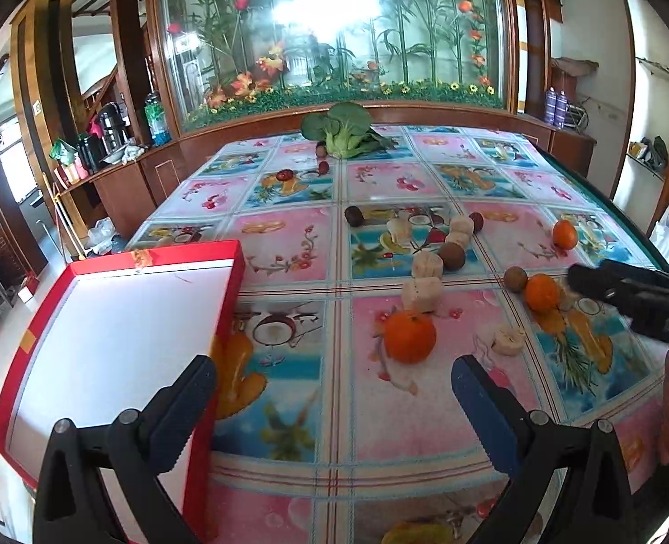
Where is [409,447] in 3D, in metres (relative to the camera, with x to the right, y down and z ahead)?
(0.042, 0.098, 0.129)

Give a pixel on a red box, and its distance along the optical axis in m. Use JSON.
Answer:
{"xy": [228, 297], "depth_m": 0.204}

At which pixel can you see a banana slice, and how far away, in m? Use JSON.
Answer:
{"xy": [508, 340], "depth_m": 0.160}

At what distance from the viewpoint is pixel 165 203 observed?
393 mm

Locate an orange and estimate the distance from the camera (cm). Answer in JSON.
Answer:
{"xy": [410, 336], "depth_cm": 15.9}

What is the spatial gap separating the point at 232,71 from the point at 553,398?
1.542 m

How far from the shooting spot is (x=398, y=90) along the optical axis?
1.127 m

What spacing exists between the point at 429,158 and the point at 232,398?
478 mm

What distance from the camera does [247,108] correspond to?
1.162 m

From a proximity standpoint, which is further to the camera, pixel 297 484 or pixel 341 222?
pixel 341 222

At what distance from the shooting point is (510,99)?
1.047m

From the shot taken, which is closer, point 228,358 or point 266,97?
point 228,358

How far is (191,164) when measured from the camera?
4.205 ft

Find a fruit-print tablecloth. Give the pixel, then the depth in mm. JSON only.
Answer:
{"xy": [291, 252], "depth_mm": 274}

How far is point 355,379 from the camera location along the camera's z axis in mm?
167

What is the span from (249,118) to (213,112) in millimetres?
233

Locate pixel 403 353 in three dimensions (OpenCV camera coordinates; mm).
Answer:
(42, 50, 161)

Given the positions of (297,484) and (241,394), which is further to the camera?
(241,394)

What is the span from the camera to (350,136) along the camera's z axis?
444 millimetres

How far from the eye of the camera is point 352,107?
0.430m

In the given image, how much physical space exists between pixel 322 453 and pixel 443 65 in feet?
5.187
